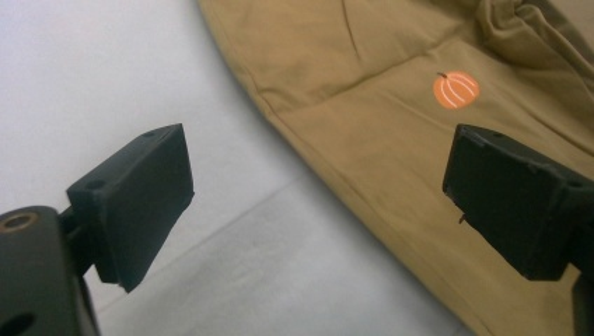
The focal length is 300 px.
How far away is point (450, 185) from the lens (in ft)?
0.302

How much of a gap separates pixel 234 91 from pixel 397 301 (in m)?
0.129

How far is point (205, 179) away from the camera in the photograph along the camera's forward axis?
0.460ft

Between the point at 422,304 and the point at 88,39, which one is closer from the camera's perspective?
the point at 422,304

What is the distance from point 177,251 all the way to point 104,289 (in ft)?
0.095

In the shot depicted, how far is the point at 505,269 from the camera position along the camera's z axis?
0.133m

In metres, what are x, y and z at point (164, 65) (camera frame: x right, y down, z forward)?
(-0.073, -0.057, 0.169)

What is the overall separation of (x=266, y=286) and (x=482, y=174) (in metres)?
0.087

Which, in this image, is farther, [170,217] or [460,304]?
[460,304]

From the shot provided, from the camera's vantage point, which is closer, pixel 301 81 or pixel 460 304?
pixel 460 304

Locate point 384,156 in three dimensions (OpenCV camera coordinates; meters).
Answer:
(0.046, -0.006, 0.156)

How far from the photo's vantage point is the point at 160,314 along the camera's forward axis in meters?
0.113

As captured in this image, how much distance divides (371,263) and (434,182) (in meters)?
0.054

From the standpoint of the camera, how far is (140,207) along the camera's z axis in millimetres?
71

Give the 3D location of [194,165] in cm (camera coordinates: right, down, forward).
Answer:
(-4.8, -0.1, 14.3)

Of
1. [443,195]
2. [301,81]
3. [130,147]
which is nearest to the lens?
[130,147]

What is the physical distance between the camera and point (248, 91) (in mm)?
163

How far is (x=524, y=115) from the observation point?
0.585ft

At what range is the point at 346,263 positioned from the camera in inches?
5.10

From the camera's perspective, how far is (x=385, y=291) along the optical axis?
12.6cm

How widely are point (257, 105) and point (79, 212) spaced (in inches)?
4.35

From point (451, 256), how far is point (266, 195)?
0.288 ft

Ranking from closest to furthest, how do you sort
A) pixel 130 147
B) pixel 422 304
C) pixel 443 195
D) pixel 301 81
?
1. pixel 130 147
2. pixel 422 304
3. pixel 443 195
4. pixel 301 81
